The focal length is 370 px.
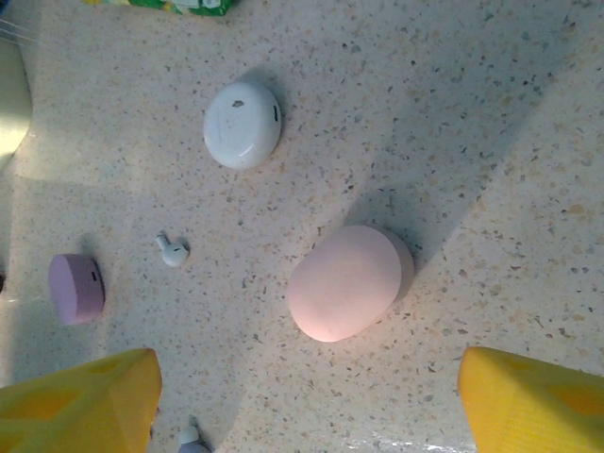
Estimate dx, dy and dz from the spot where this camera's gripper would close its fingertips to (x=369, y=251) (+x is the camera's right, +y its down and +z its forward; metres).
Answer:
(0.026, -0.026, 0.058)

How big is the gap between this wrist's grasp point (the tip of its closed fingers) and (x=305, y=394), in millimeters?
116

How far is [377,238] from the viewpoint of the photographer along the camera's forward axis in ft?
0.49

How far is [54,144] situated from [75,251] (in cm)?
11.4

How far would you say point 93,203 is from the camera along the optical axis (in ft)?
1.04

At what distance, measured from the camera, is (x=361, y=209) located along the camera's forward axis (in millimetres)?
181

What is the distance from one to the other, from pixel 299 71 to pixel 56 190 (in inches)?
11.30

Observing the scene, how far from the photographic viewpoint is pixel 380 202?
17.6 centimetres

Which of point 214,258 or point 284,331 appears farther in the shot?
point 214,258

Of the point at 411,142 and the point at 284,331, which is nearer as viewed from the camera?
the point at 411,142

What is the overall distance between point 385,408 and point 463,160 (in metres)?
0.12

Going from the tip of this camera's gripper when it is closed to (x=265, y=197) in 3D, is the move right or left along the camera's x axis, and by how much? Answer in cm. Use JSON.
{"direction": "left", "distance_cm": 2.3}

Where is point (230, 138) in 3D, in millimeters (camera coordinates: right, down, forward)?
(-40, -50, 202)

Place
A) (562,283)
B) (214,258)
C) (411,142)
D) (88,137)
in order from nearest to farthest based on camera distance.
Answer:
(562,283) → (411,142) → (214,258) → (88,137)

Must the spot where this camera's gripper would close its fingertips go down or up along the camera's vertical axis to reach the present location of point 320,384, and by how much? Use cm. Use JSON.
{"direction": "down", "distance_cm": 4.6}

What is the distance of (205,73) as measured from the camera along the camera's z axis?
24.4 centimetres

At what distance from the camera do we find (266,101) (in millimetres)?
195

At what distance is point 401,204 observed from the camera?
0.558 ft

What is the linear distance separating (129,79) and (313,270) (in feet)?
0.77

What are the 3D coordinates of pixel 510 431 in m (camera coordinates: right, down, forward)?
(0.040, 0.039, 0.071)

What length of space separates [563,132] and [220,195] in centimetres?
17.9

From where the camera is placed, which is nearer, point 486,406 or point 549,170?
point 486,406

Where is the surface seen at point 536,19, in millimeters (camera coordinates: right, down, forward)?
(91, -82, 142)

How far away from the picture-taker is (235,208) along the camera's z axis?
0.23 metres

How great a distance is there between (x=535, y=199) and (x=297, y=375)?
0.464 ft

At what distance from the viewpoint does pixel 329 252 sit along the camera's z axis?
0.529 feet

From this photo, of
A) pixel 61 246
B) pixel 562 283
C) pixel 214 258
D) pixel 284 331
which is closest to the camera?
pixel 562 283
